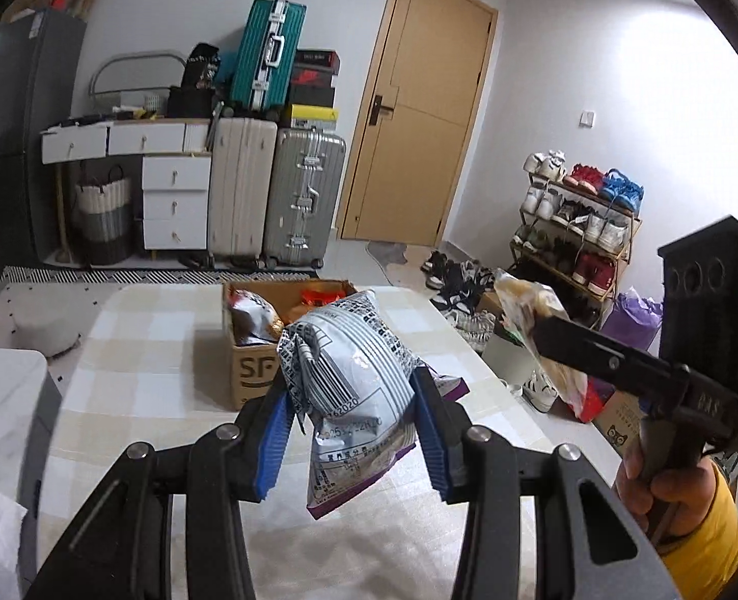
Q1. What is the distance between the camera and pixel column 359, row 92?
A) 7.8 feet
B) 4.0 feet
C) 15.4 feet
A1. A

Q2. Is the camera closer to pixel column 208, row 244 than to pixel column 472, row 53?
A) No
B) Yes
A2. B

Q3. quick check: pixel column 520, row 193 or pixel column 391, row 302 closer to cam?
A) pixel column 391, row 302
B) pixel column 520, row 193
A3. A

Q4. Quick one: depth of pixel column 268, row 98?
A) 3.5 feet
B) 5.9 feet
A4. B

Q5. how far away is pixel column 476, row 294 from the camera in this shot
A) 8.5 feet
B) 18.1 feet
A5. A

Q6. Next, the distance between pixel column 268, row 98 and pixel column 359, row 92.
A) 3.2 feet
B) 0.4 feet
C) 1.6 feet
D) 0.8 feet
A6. A

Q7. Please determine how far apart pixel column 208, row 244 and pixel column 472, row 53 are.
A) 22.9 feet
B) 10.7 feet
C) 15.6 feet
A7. B

